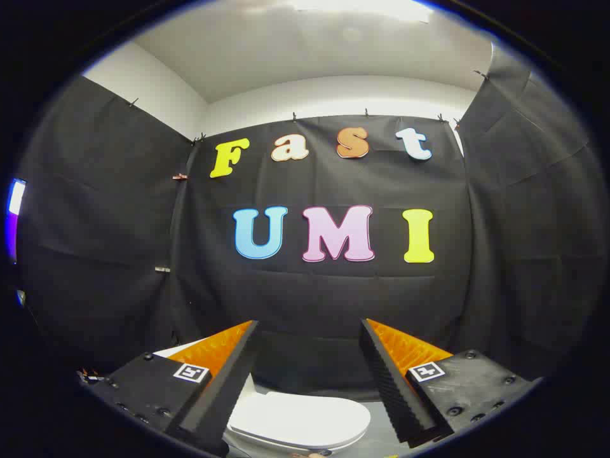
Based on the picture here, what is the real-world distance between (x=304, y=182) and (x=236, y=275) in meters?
0.724

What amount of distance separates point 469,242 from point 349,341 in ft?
2.831

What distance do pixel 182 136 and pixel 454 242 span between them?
2.380 metres

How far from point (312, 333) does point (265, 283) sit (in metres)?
0.383

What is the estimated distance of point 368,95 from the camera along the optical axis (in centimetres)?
150.0

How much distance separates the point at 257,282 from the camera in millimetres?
1064

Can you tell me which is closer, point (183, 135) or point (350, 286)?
point (350, 286)

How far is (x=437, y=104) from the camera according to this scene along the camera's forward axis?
1.276m

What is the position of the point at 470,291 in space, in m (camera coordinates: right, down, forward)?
(0.844, 0.358, 0.768)

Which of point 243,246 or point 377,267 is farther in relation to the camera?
point 243,246

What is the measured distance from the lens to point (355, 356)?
33.10 inches

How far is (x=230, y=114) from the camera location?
1914mm

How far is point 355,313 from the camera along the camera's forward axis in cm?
90.0

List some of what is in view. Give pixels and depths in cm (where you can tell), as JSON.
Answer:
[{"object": "white wall", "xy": [339, 95], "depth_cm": 158.0}, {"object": "toilet lid", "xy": [298, 420]}, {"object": "white ceiling", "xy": [307, 44]}]

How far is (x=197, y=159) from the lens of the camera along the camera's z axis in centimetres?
158.1

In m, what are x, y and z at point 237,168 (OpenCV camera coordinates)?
(-0.485, -0.504, 1.393)

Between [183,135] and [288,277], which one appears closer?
[288,277]

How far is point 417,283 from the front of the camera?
2.839 ft
